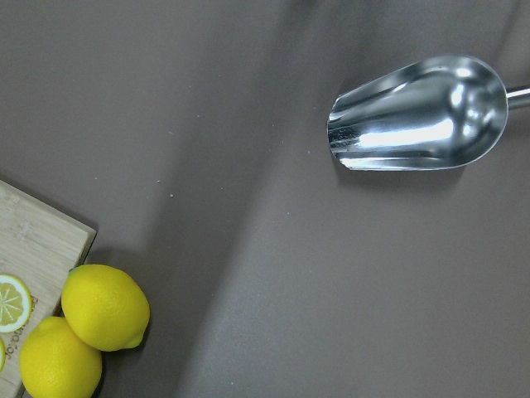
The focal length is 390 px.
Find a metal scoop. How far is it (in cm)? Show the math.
Pixel: (433, 115)
Edges: (428, 59), (428, 169)
Span in the image = 169 - 59 = 110 px
Real span ≈ 10.0 cm
Depth = focal length × real span / span in the image = 390 × 10.0 / 110 = 35.5 cm
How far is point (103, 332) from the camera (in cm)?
34.5
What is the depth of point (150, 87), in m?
0.397
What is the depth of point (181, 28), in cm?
39.4
